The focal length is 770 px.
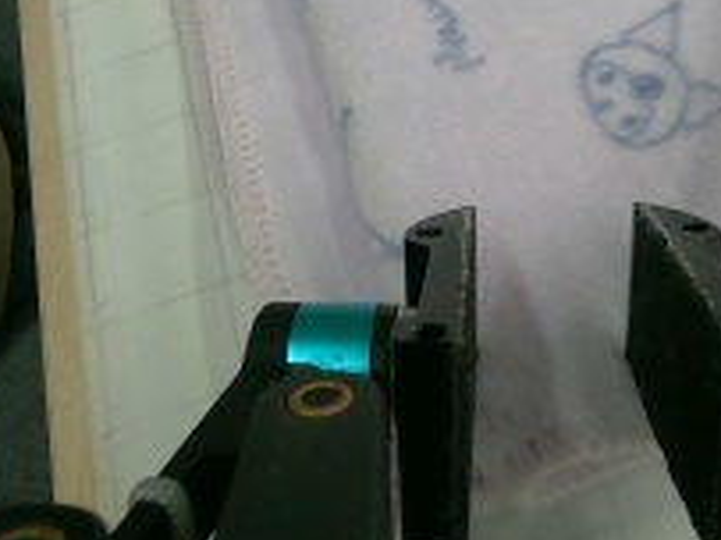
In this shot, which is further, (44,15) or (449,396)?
(44,15)

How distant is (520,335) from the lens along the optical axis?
0.104m

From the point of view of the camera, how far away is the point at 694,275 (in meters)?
0.077

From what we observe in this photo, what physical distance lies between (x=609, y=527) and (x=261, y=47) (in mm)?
112

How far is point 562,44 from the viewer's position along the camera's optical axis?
14.3 centimetres

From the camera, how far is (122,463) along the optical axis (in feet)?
0.424

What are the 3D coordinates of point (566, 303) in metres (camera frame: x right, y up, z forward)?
(0.029, -0.005, 0.105)

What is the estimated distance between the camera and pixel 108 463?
0.130m

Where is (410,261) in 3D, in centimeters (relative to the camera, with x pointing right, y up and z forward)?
(0.6, 0.1, 9.3)

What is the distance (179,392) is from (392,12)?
0.082 metres

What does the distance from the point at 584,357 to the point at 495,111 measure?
2.26 inches

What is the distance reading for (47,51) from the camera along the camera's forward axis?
174 millimetres

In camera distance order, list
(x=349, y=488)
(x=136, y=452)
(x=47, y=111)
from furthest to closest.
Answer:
(x=47, y=111) > (x=136, y=452) > (x=349, y=488)

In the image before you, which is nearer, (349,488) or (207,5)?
(349,488)

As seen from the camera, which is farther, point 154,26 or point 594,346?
point 154,26

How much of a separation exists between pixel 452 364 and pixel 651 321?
0.031m

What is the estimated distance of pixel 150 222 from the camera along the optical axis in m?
0.149

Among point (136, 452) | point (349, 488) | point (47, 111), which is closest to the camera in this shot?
point (349, 488)

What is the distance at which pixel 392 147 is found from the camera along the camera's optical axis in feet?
0.464

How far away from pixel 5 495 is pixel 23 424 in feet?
0.077

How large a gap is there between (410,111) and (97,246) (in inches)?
2.44

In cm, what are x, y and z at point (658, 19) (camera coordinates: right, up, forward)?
(5.8, 4.9, 14.1)

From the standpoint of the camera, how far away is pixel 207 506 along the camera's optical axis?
0.072m
